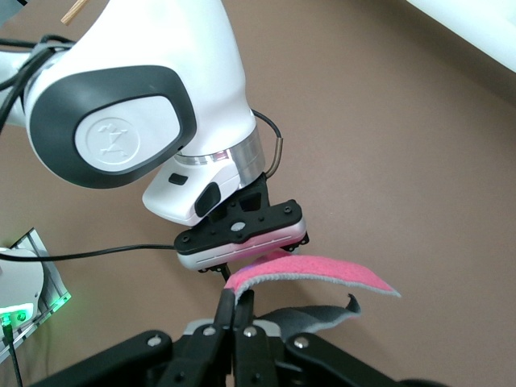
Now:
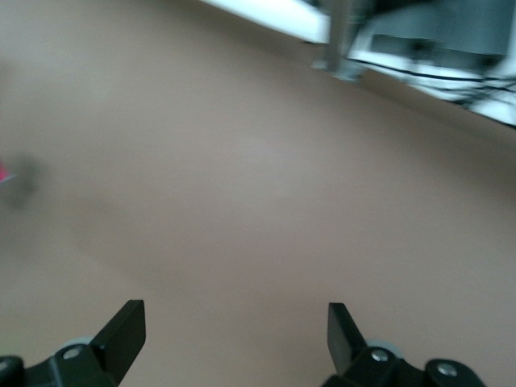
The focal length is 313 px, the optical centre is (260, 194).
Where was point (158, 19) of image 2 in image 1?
[374, 25]
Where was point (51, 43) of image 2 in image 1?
[248, 17]
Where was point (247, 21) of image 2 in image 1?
[481, 54]
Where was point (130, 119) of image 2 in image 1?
[313, 117]
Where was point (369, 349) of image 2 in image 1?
on the gripper
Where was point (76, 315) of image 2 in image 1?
[189, 303]
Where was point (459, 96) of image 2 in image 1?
out of view
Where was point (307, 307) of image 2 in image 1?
out of view
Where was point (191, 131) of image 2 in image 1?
[381, 151]
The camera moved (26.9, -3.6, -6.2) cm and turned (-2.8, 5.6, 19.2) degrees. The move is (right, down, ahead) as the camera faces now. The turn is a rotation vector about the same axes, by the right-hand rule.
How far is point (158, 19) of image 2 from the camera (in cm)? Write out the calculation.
Match in image 1: (374, 25)
Lens distortion: small
With the camera's turn undone = (374, 25) rotated by (2.8, -5.6, -19.2) degrees = (280, -15)
Disparity in x = 280 - 158 = 122 px
Pixels from centre = 280 - 260 = 20 px
Depth = (focal length * move right - pixels from centre * move ahead) / disparity = (313 * 26.9 - 20 * (-6.2)) / 122 = (8419.7 - (-124)) / 122 = 8543.7 / 122 = 70.0 cm
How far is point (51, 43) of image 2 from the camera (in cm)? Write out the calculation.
Match in image 1: (248, 17)
Lens distortion: small
With the camera's turn undone = (248, 17) rotated by (2.8, -5.6, -19.2) degrees = (154, 13)
Disparity in x = 154 - 51 = 103 px
Pixels from centre = 154 - 260 = -106 px
Depth = (focal length * move right - pixels from centre * move ahead) / disparity = (313 * 26.9 - (-106) * (-6.2)) / 103 = (8419.7 - 657.2) / 103 = 7762.5 / 103 = 75.4 cm
